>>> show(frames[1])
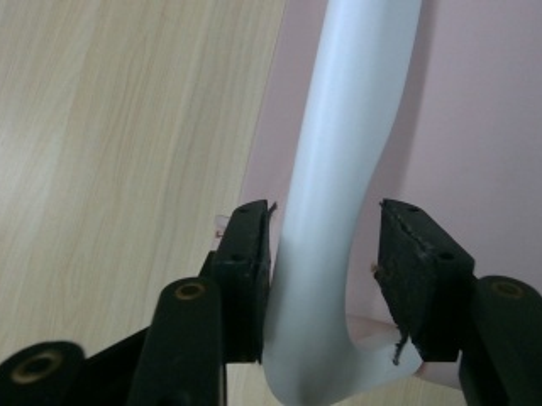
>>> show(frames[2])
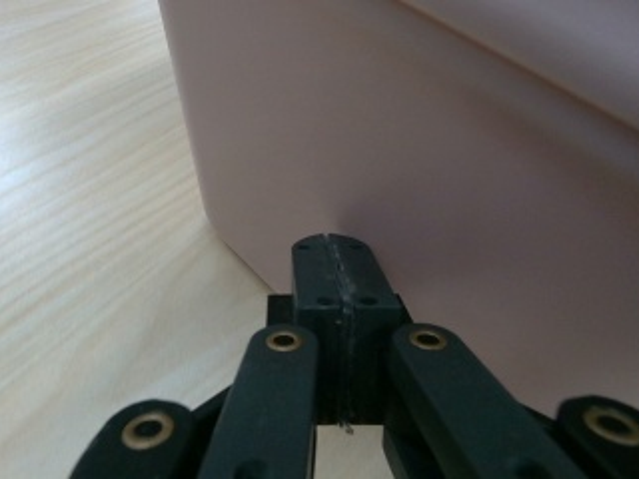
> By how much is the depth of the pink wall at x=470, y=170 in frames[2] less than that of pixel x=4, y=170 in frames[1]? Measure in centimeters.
27.6 cm
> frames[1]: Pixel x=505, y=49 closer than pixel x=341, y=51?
no
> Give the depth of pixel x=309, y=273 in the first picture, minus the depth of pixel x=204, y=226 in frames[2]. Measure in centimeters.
-10.5 cm
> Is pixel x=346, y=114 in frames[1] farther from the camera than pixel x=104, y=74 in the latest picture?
no
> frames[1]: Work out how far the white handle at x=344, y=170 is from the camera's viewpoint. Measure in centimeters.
8.3 cm
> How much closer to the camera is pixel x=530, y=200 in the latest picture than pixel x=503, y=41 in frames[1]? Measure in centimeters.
14.7 cm
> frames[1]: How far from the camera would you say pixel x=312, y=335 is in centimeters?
8.7 cm
